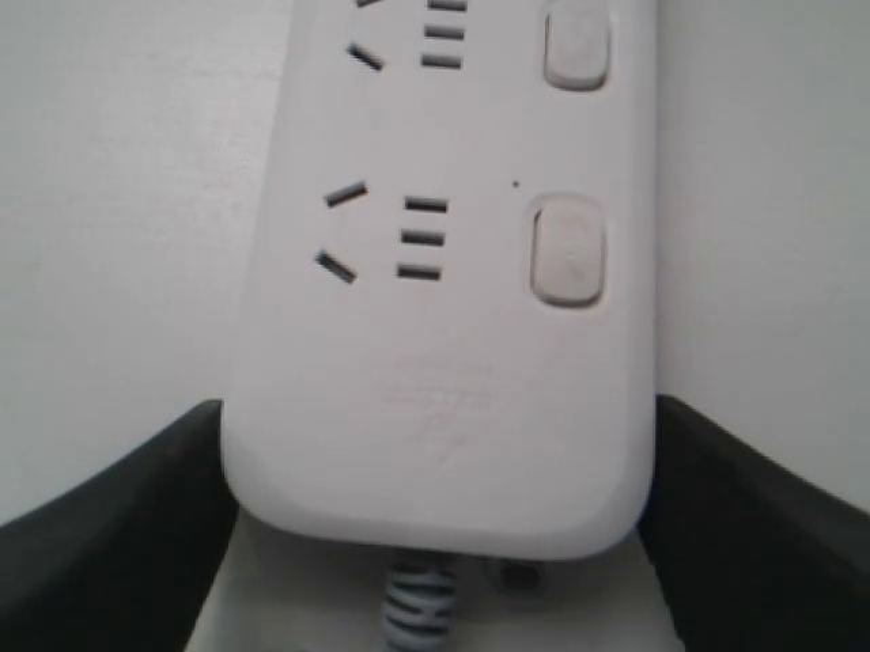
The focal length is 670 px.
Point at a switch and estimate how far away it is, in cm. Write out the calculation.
Pixel: (568, 245)
Opposite edges: (566, 306), (571, 199)
Size in the image = sqrt((571 - 566)^2 + (306 - 199)^2) = 107 px
Real size: about 1.9 cm
Depth = focal length * real size / size in the image = 670 * 1.9 / 107 = 11.9 cm
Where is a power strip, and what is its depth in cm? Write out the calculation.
Pixel: (442, 390)
Opposite edges: (249, 279), (654, 279)
Size in the image = 654 - 249 = 405 px
Real size: about 6.9 cm
Depth = focal length * real size / size in the image = 670 * 6.9 / 405 = 11.4 cm
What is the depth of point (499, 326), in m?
0.108
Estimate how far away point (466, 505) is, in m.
0.102
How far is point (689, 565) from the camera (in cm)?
10.4
